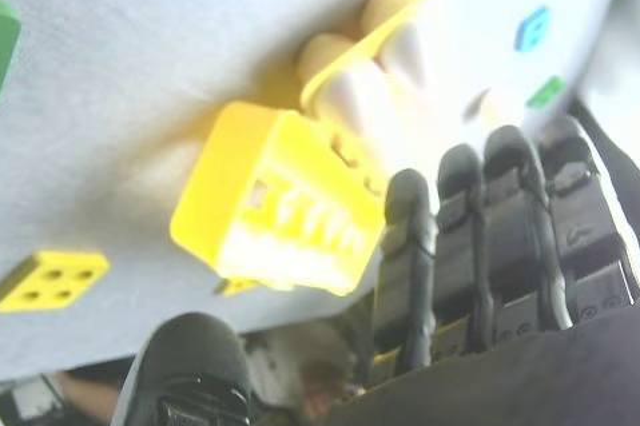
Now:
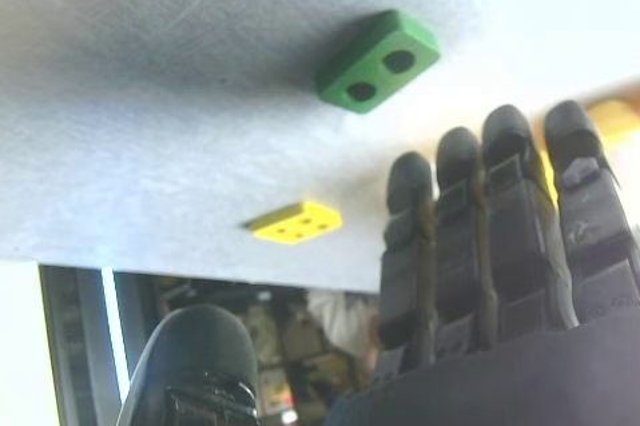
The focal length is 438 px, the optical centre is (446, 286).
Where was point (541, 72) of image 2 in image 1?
[201, 18]
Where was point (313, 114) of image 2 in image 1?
out of view
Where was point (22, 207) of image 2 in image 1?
out of view
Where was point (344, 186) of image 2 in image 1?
[72, 218]
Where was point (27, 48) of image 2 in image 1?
out of view
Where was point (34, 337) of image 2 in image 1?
out of view
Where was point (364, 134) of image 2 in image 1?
[34, 146]
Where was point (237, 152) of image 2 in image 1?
out of view
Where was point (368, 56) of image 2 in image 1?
out of view
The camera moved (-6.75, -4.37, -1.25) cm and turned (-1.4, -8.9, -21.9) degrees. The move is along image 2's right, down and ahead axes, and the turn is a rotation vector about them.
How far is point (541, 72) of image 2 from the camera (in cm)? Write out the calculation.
In image 1: (201, 18)
Lens distortion: small
Corrected for the turn = (201, 18) rotated by (1.4, 8.9, 21.9) degrees = (391, -40)
Parallax in x = 391 − 541 = -150 px
Pixels from centre = 391 − 446 = -55 px
Depth = (focal length × move right − pixels from centre × move ahead) / parallax = (438 × (-6.75) − (-55) × (-1.25)) / (-150) = (-2956.5 − 68.75) / (-150) = -3025.25 / (-150) = 20.2 cm
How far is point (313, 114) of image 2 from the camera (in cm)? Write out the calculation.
In image 1: out of view, so can't triangulate
Depth ≈ 18.3 cm
